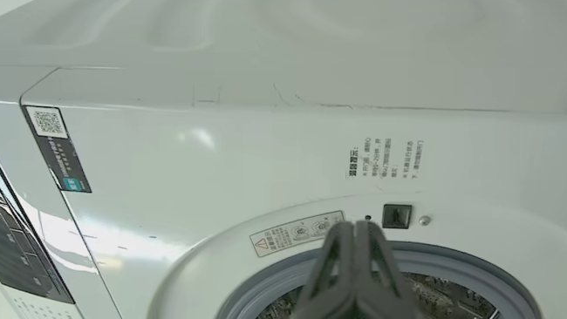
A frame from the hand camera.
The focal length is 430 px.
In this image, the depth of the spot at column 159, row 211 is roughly 32.6 centimeters.
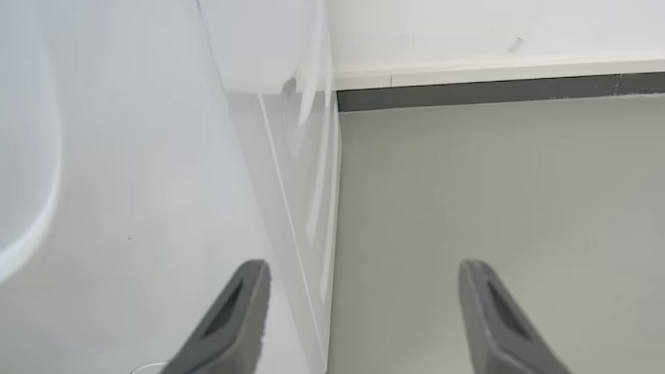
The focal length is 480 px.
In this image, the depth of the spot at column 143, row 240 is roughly 29.5 centimeters.
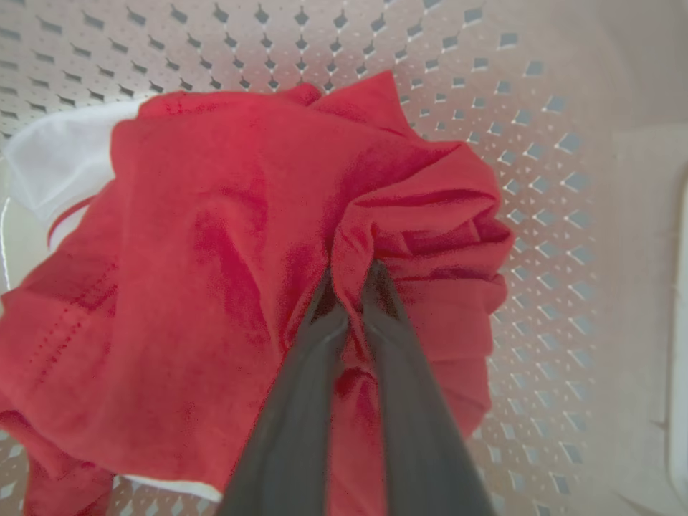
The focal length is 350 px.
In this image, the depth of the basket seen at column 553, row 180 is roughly 13.0 centimeters.
